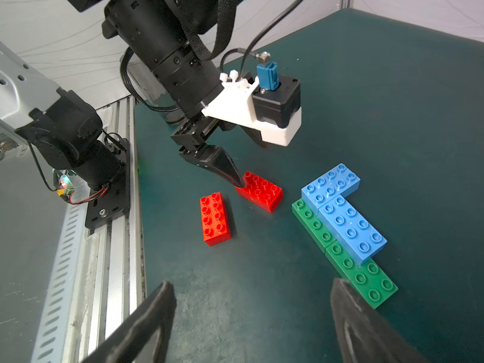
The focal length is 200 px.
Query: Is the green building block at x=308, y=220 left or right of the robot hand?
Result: right
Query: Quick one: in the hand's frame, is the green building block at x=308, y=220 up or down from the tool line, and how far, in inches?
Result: 2.8 down
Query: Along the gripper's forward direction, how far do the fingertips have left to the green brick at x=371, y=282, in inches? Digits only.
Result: 3.2
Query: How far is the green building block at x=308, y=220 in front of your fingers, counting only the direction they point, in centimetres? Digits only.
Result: 14.7
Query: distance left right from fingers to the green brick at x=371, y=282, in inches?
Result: 5.1 right
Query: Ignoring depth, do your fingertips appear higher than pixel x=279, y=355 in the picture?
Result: yes
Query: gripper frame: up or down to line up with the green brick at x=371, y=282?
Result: down
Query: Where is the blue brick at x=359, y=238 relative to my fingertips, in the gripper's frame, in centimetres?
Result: 12.0 right, then 6.0 down, then 10.5 forward
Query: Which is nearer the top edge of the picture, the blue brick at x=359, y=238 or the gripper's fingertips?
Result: the blue brick at x=359, y=238
